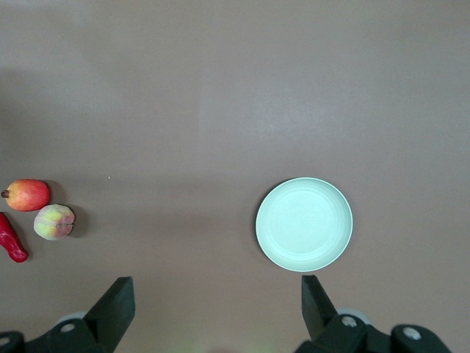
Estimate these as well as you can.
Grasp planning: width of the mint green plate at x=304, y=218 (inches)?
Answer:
Somewhere near 8.7 in.
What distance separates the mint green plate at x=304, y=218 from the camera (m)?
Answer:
I'd say 0.668 m.
